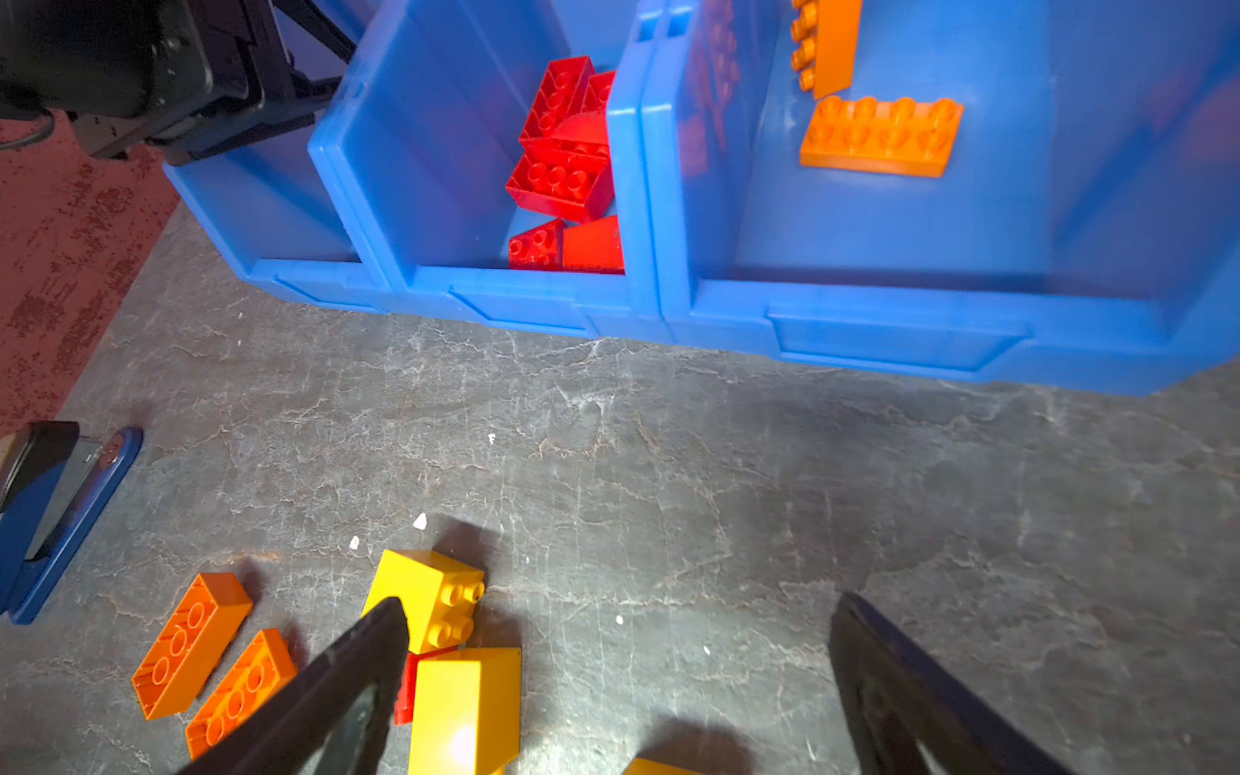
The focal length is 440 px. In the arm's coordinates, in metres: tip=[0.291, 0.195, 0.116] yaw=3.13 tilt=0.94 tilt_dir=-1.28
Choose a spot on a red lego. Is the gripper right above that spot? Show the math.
Red lego: at (536, 248)
Going straight down, the gripper lands at: (702, 602)
Error right in the picture ≈ -0.076 m
Error up in the picture ≈ 0.175 m
Picture right, in the arm's axes = (cos(yaw), sin(yaw)) = (cos(3.13), sin(3.13)) = (-1.000, 0.012)
Picture up, in the arm's axes = (-sin(yaw), cos(yaw)) = (-0.012, -1.000)
Move = error right · picture right + error up · picture up = -0.076 · (-1.000, 0.012) + 0.175 · (-0.012, -1.000) = (0.074, -0.176) m
Target = tip + move = (0.291, 0.195) + (0.074, -0.176) = (0.365, 0.019) m
Distance to move = √(0.074² + (-0.176)²) = 0.191 m
Lined up (within 0.02 m)? 0.191 ≥ 0.02, so no
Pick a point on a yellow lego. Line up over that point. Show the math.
Yellow lego: at (436, 585)
Going straight down, the gripper lands at: (702, 602)
Error right in the picture ≈ -0.111 m
Error up in the picture ≈ 0.007 m
Picture right, in the arm's axes = (cos(yaw), sin(yaw)) = (cos(3.13), sin(3.13)) = (-1.000, 0.012)
Picture up, in the arm's axes = (-sin(yaw), cos(yaw)) = (-0.012, -1.000)
Move = error right · picture right + error up · picture up = -0.111 · (-1.000, 0.012) + 0.007 · (-0.012, -1.000) = (0.111, -0.008) m
Target = tip + move = (0.291, 0.195) + (0.111, -0.008) = (0.402, 0.187) m
Distance to move = √(0.111² + (-0.008)²) = 0.111 m
Lined up before moving (within 0.02 m)? 0.111 ≥ 0.02, so no
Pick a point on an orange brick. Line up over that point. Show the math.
Orange brick: at (200, 631)
Going straight down, the gripper lands at: (702, 602)
Error right in the picture ≈ -0.283 m
Error up in the picture ≈ -0.014 m
Picture right, in the arm's axes = (cos(yaw), sin(yaw)) = (cos(3.13), sin(3.13)) = (-1.000, 0.012)
Picture up, in the arm's axes = (-sin(yaw), cos(yaw)) = (-0.012, -1.000)
Move = error right · picture right + error up · picture up = -0.283 · (-1.000, 0.012) + (-0.014) · (-0.012, -1.000) = (0.283, 0.011) m
Target = tip + move = (0.291, 0.195) + (0.283, 0.011) = (0.574, 0.206) m
Distance to move = √(0.283² + 0.011²) = 0.283 m
Lined up before moving (within 0.02 m)? 0.283 ≥ 0.02, so no
